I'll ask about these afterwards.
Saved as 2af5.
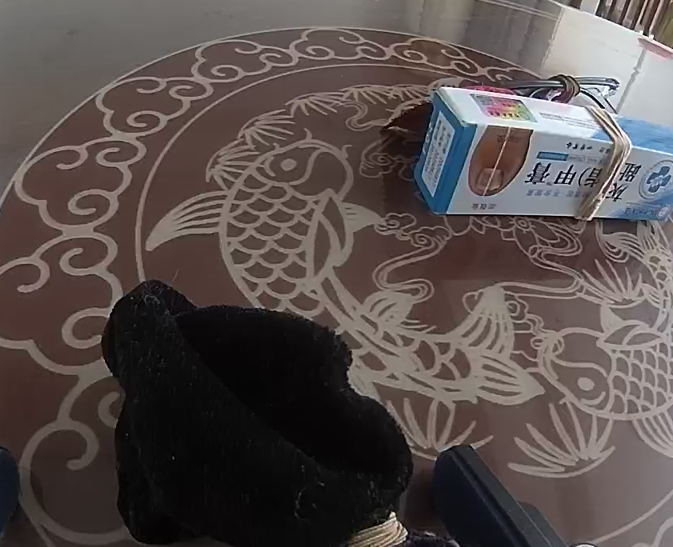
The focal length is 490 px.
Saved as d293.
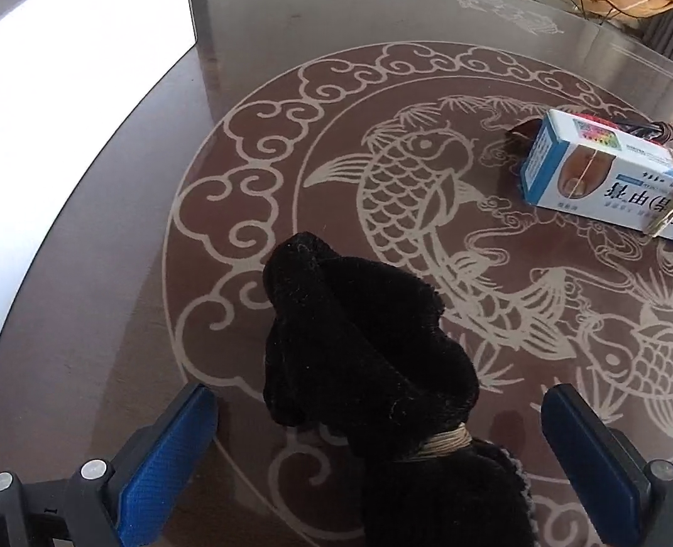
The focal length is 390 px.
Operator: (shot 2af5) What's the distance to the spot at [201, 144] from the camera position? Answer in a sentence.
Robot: It's 181 mm away.
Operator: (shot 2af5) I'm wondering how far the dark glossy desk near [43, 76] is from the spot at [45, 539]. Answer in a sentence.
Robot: The distance is about 218 mm.
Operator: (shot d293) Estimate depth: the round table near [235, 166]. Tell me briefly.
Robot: About 169 mm from the camera.
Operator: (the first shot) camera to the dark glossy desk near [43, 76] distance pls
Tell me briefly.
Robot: Around 204 mm.
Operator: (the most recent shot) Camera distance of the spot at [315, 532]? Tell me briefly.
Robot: About 97 mm.
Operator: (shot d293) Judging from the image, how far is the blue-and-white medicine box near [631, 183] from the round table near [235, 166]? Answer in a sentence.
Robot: That's roughly 178 mm.
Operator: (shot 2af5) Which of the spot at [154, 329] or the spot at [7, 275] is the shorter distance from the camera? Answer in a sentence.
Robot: Pretty sure it's the spot at [154, 329].
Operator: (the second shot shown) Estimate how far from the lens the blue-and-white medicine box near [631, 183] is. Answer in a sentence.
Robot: It's about 129 mm away.
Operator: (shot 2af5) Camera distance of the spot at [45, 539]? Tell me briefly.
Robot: Close to 86 mm.
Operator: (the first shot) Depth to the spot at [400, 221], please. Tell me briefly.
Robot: Roughly 172 mm.
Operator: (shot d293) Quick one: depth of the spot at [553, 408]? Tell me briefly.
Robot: Roughly 95 mm.
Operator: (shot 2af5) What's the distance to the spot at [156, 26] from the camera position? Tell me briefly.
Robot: Close to 250 mm.
